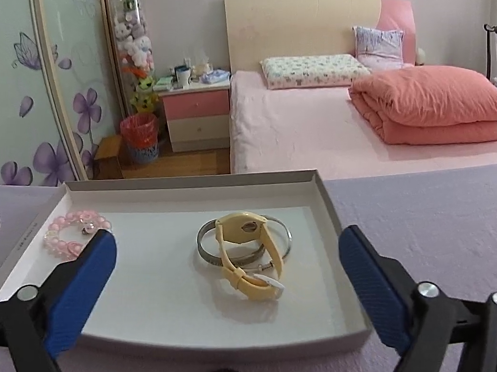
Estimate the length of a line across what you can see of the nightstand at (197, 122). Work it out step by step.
Actual size ≈ 46.1 cm
Edge pixels: (193, 82), (200, 149)
Size in pixels = √((200 − 193)² + (149 − 82)²) = 67 px
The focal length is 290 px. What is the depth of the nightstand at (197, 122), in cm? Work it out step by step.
Distance = focal length × actual size / size in pixels = 290 × 46.1 / 67 = 199.5 cm
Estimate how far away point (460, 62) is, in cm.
200.2
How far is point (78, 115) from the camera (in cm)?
155.3
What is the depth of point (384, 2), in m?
1.80
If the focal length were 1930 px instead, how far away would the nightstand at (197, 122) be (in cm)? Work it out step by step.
Distance = focal length × actual size / size in pixels = 1930 × 46.1 / 67 = 1328.0 cm
